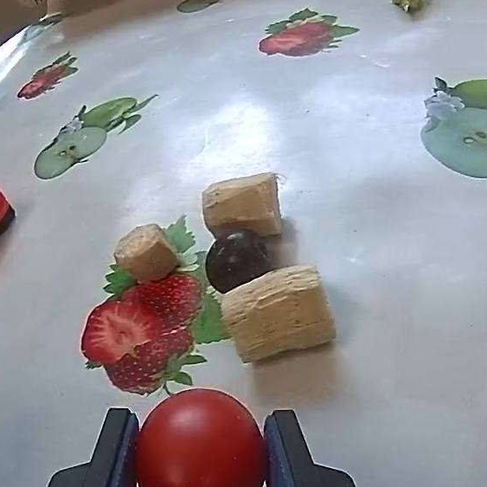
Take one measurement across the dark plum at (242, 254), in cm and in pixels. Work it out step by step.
Actual size ≈ 2.7 cm
Endpoints: (205, 271), (266, 243)
Size in the image = √((266 − 205)² + (271 − 243)²) = 67 px
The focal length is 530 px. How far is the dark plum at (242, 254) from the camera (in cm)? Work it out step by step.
Distance = focal length × actual size / size in the image = 530 × 2.7 / 67 = 21.4 cm
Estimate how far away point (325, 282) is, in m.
0.21
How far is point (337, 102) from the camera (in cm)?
28.7
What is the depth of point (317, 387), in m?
0.18
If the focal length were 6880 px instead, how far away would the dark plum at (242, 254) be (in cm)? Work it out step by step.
Distance = focal length × actual size / size in the image = 6880 × 2.7 / 67 = 277.3 cm
